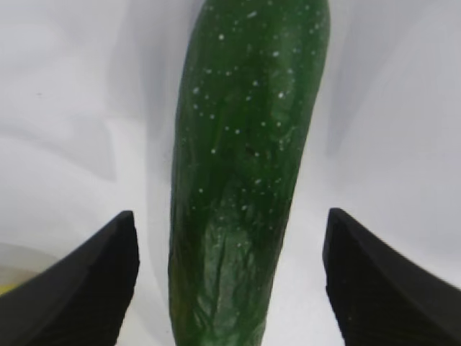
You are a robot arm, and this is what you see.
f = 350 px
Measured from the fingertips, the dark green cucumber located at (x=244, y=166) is 3 cm away.
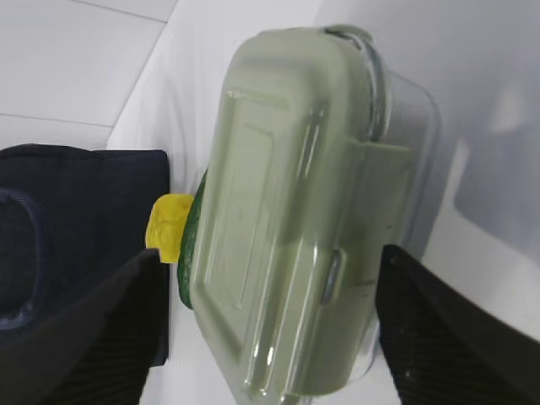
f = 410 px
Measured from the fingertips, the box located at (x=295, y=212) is 2 cm away.
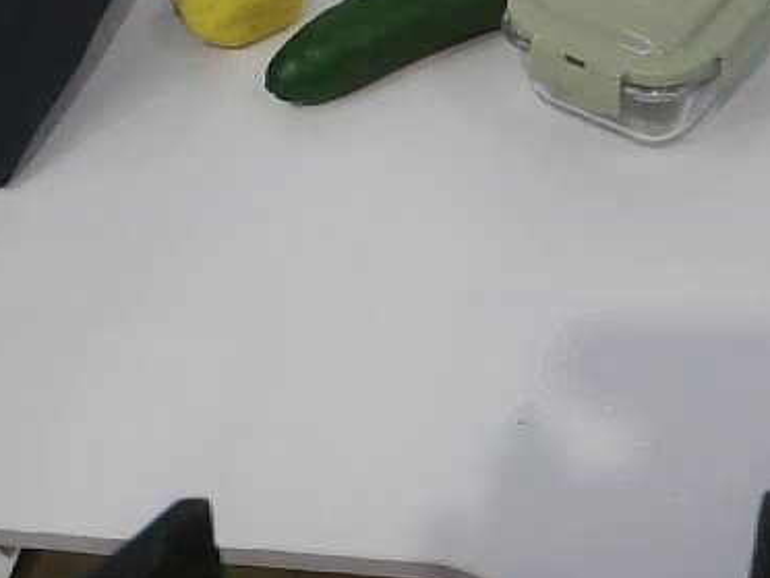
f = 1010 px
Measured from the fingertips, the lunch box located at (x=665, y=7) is 36 cm away.
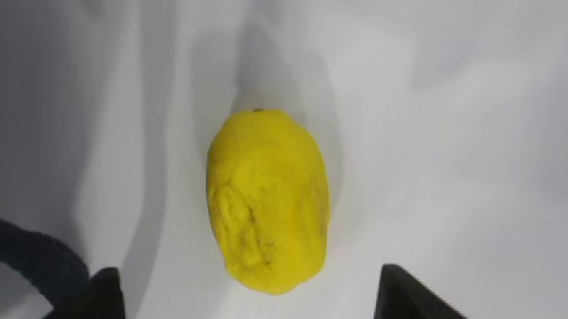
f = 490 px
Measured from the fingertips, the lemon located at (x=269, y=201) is 6 cm away.
